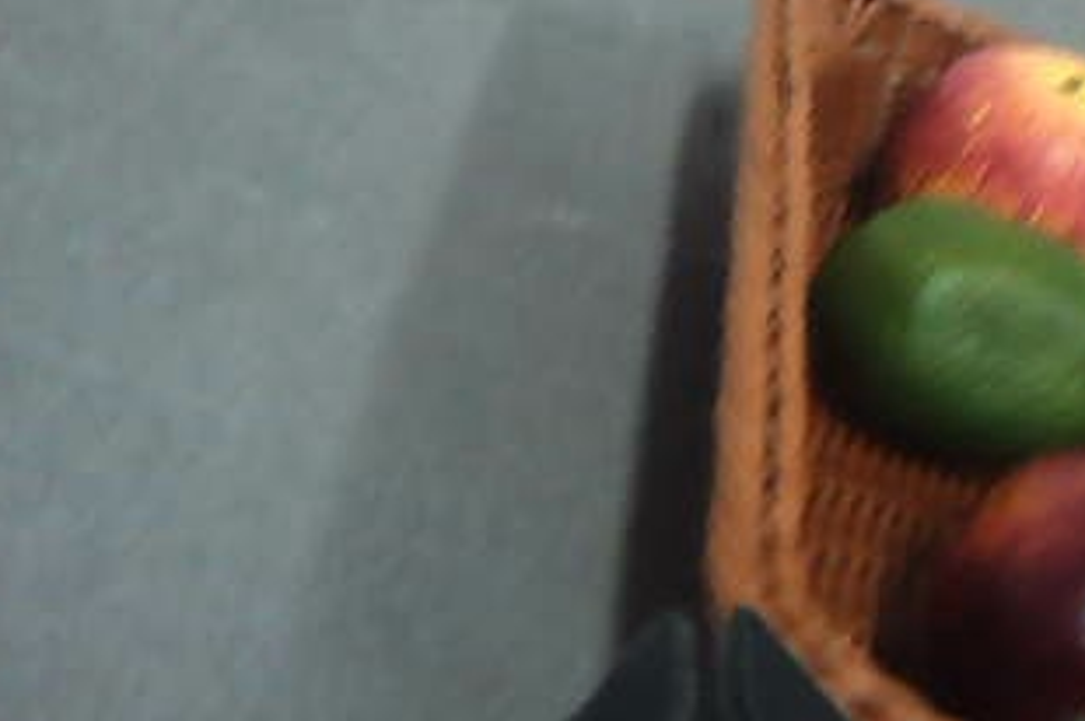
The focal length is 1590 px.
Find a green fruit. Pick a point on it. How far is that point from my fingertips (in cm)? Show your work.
Where the fingertips would meet: at (722, 660), depth ~ 12.3 cm
Green fruit: at (974, 337), depth ~ 34.9 cm
Ahead = object depth - fingertip depth = 34.9 - 12.3 = 22.6 cm
Right of the fingertips ~ 5.7 cm
Down from the fingertips ~ -1.7 cm
Distance = sqrt(ahead**2 + right**2 + down**2) = sqrt(22.6**2 + 5.7**2 + (-1.7)**2) = 23.4 cm
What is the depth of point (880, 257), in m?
0.356
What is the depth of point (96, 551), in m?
0.274
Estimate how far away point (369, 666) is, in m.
0.277
